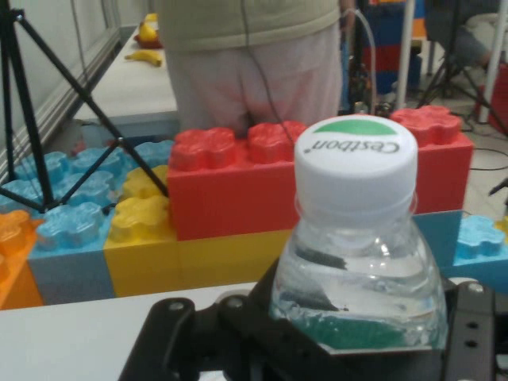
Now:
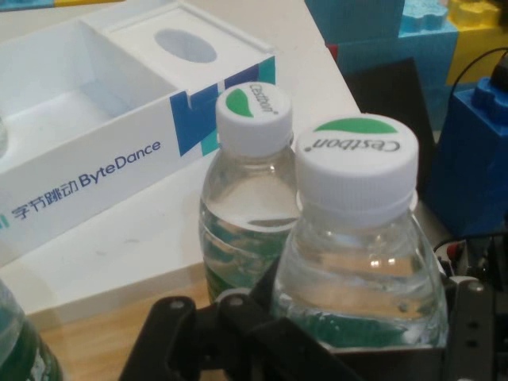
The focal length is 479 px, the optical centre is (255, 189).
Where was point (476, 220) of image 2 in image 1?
out of view
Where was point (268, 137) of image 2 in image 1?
out of view
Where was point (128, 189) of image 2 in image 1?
out of view
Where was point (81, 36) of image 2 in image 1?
out of view
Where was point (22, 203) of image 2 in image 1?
out of view
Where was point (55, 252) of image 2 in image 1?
out of view
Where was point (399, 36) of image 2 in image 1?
[456, 264]
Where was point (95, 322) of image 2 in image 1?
out of view
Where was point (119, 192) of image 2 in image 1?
out of view
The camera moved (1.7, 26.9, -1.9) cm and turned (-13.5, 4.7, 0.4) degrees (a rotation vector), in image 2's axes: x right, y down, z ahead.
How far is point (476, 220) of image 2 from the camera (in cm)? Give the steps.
Match in image 1: out of view, so can't triangulate
Depth by eye: about 102.3 cm
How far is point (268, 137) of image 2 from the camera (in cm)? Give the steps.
Match in image 1: out of view, so can't triangulate
Depth by eye: about 18.9 cm
